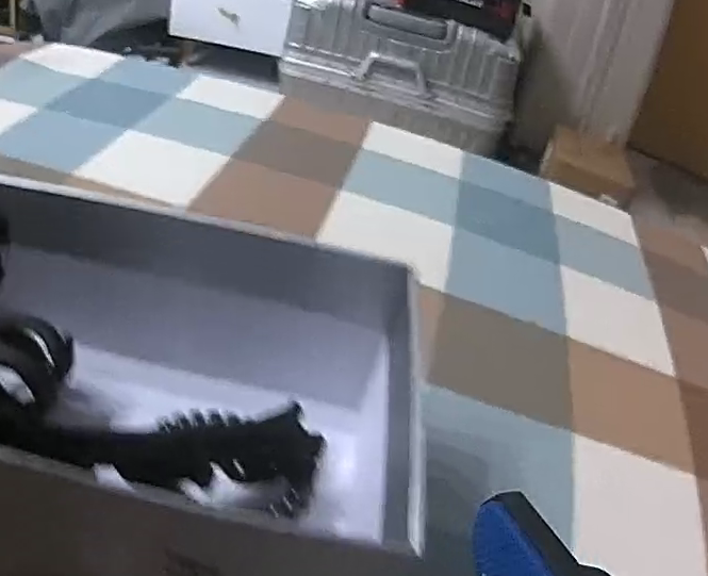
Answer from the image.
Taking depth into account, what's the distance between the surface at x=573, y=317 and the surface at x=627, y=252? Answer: Somewhere around 0.103 m.
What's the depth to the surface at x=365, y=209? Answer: About 0.341 m from the camera.
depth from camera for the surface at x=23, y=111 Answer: I'd estimate 0.351 m.
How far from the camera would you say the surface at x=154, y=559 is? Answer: I'd estimate 0.122 m.
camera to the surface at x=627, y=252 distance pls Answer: That's 0.385 m.
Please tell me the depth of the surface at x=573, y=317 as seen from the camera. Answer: It's about 0.311 m away.
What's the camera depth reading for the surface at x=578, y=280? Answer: That's 0.341 m.
